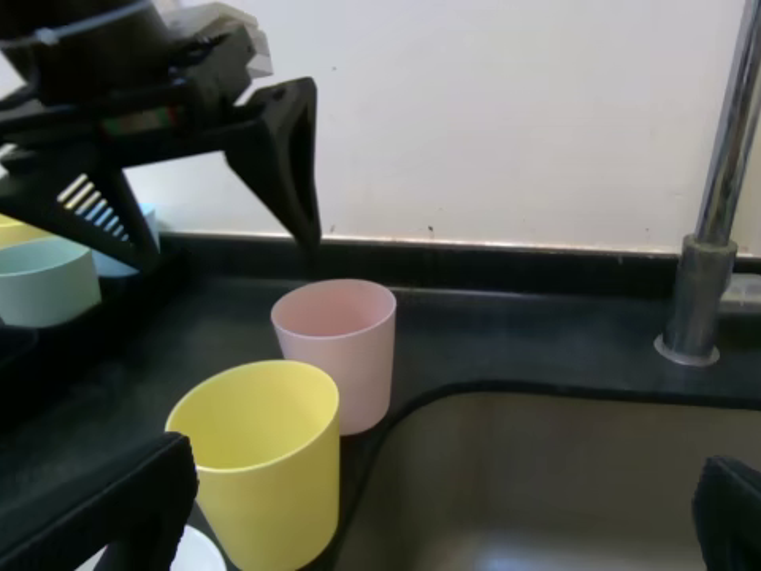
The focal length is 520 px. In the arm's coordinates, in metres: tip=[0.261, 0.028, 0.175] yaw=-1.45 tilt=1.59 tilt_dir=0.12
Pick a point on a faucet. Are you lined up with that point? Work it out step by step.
Faucet: pixel (725, 176)
Going straight down, the gripper lands: below the picture
Offset right in the picture ≈ 0.184 m
Offset up in the picture ≈ 0.277 m
Picture right, in the arm's axes = (cos(yaw), sin(yaw)) = (cos(-1.45), sin(-1.45)) = (0.121, -0.993)
Picture up, in the arm's axes = (-sin(yaw), cos(yaw)) = (0.993, 0.121)
Move = offset right * picture right + offset up * picture up = 0.184 * (0.121, -0.993) + 0.277 * (0.993, 0.121) = (0.297, -0.149) m
Goal = tip + move = (0.261, 0.028) + (0.297, -0.149) = (0.558, -0.121) m
Distance to move = sqrt(0.297^2 + (-0.149)^2) = 0.332 m
Lined up (within 0.02 m)? 0.332 >= 0.02, so no
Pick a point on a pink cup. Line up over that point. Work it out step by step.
Pink cup: pixel (338, 352)
Going straight down, the gripper lands: below the picture
Offset right in the picture ≈ -0.069 m
Offset up in the picture ≈ 0.175 m
Picture right, in the arm's axes = (cos(yaw), sin(yaw)) = (cos(-1.45), sin(-1.45)) = (0.121, -0.993)
Picture up, in the arm's axes = (-sin(yaw), cos(yaw)) = (0.993, 0.121)
Move = offset right * picture right + offset up * picture up = -0.069 * (0.121, -0.993) + 0.175 * (0.993, 0.121) = (0.165, 0.090) m
Goal = tip + move = (0.261, 0.028) + (0.165, 0.090) = (0.426, 0.118) m
Distance to move = sqrt(0.165^2 + 0.090^2) = 0.188 m
Lined up before the move (within 0.02 m)? 0.188 >= 0.02, so no
